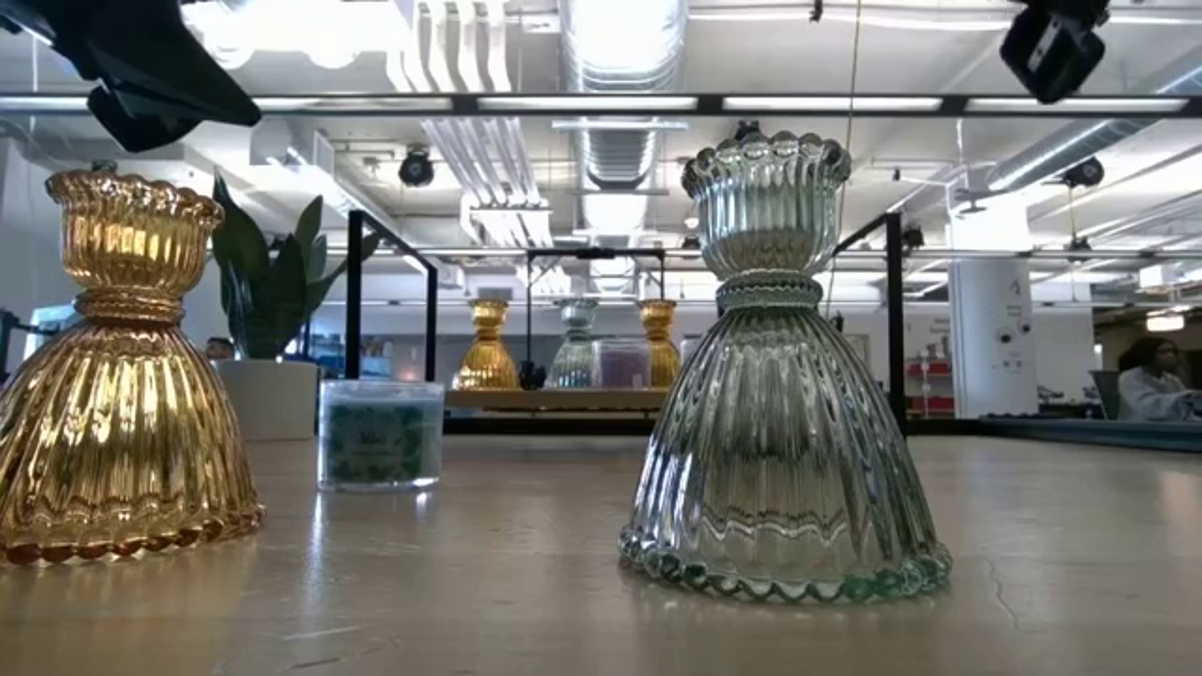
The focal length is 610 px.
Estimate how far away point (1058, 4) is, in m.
0.36
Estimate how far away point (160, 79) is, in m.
0.34
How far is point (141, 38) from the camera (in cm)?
34.4
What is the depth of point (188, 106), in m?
0.36
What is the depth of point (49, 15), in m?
0.33
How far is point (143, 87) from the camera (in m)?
0.36
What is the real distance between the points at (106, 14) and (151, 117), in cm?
12.1
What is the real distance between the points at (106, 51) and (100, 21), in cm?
1.7
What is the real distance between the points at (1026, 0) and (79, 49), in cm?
54.8
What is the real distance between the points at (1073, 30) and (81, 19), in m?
0.57
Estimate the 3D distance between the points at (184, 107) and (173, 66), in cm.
2.7
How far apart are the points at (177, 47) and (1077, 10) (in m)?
0.52
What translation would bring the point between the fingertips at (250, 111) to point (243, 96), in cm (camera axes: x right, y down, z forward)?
-0.1, -0.7, -0.6
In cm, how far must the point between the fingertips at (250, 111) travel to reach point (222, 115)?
1.6
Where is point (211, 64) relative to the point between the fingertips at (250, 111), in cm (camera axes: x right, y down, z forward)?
-1.5, -2.2, -1.3
